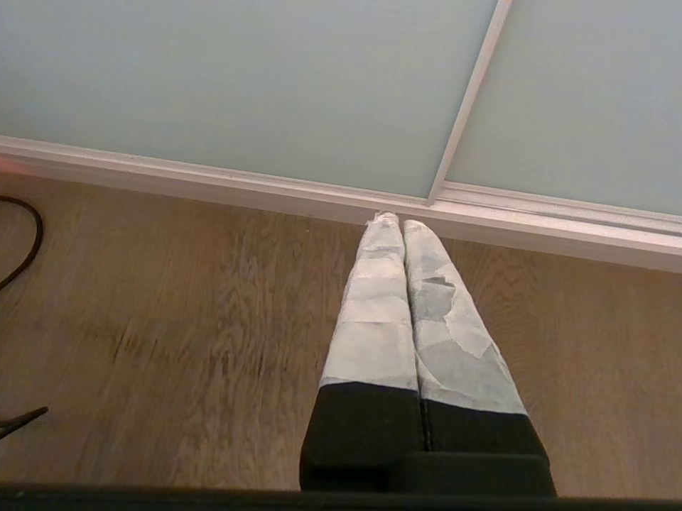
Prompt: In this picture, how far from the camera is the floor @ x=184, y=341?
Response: 71.9 centimeters

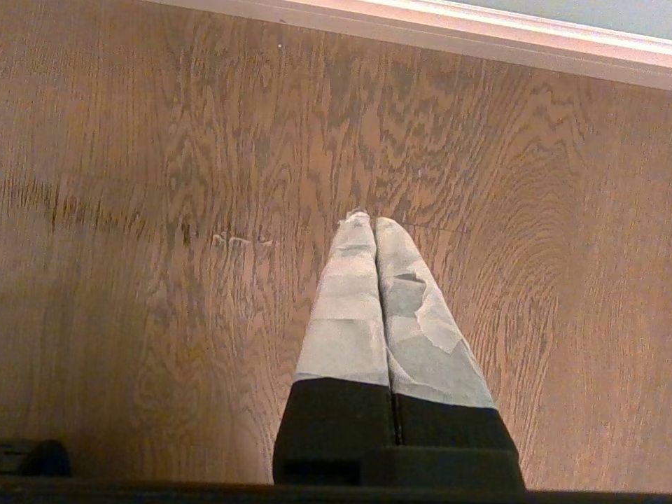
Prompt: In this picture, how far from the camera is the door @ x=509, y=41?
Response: 52.6 centimeters

